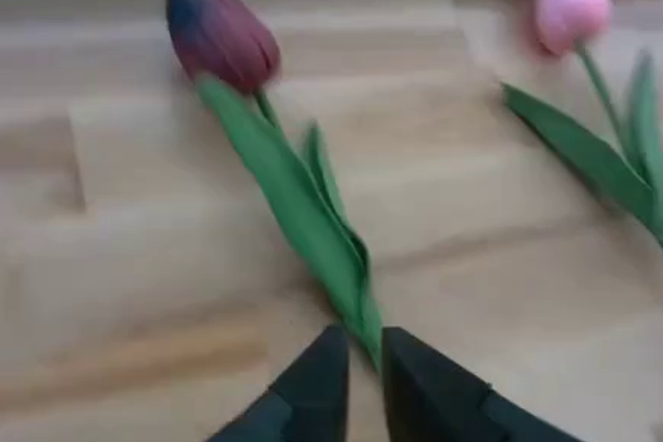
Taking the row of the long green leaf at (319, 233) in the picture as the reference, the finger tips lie below it.
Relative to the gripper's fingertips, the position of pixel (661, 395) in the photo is lower.
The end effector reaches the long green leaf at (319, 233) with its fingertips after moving 11 millimetres left, 7 millimetres up and 65 millimetres forward.
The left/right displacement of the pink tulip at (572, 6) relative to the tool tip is 104 millimetres right.
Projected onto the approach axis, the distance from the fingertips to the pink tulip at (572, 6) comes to 152 millimetres.
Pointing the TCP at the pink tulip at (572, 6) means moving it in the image up.
